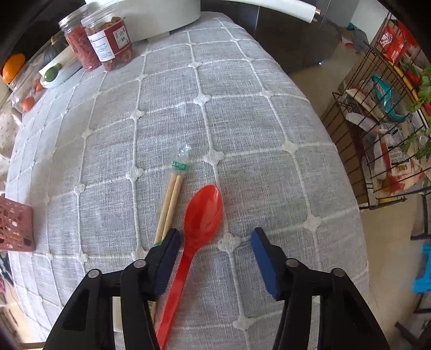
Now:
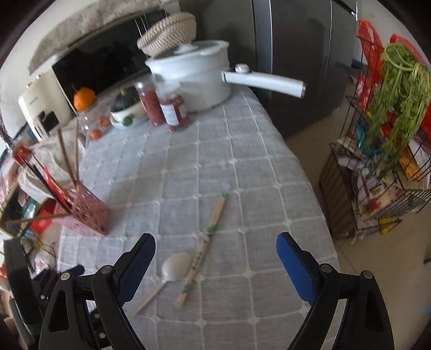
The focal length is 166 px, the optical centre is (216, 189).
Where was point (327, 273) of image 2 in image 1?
on the gripper
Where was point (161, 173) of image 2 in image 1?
[82, 137]
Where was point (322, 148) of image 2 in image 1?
[312, 98]
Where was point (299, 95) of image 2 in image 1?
[309, 20]
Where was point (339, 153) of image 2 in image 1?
[347, 107]
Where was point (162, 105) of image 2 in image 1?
[90, 36]
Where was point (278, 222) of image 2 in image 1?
[295, 224]
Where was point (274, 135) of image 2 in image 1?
[270, 63]
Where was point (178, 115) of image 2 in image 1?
[113, 44]
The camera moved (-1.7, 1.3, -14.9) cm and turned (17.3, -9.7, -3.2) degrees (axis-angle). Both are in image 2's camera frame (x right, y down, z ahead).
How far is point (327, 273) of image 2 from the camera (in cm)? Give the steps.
Match in image 1: it moves with the camera, so can't triangulate
Estimated depth: about 6.2 cm
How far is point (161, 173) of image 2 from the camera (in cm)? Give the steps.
Match in image 1: (82, 137)
Lens distortion: too large to triangulate
Estimated depth: about 33.2 cm
